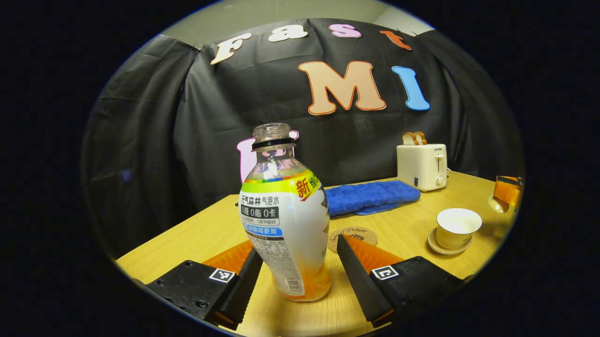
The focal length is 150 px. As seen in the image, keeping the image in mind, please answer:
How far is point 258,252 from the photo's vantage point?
0.09 metres

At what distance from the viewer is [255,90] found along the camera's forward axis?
57.5 cm

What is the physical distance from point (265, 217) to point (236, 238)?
259 millimetres

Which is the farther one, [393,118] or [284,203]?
[393,118]

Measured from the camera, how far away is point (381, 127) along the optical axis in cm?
53.7

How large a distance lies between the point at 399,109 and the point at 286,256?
0.73m

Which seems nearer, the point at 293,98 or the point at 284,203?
the point at 284,203

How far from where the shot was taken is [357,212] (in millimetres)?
315

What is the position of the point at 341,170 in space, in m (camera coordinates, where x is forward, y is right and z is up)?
(0.598, 0.170, 0.009)

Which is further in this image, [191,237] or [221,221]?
[221,221]

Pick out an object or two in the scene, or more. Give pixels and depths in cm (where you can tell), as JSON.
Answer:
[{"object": "round cork coaster", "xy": [352, 234]}, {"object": "uncapped bottle", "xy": [286, 220], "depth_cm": 7.6}, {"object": "lidless white teacup", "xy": [458, 227]}]

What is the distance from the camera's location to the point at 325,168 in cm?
60.7

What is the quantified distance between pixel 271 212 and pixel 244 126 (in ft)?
2.11

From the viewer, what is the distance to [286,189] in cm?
8.0

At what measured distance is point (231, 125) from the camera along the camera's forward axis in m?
0.61

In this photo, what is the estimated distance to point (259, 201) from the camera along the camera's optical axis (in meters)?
0.08

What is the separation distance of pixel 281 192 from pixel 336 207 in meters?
0.27

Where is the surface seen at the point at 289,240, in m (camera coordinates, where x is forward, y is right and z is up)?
(0.078, -0.006, -0.045)
